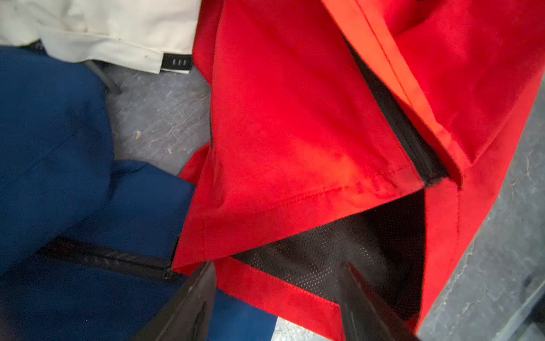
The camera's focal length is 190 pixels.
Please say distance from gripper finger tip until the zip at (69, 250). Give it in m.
~0.170 m
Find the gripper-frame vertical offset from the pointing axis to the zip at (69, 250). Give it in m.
0.034 m down
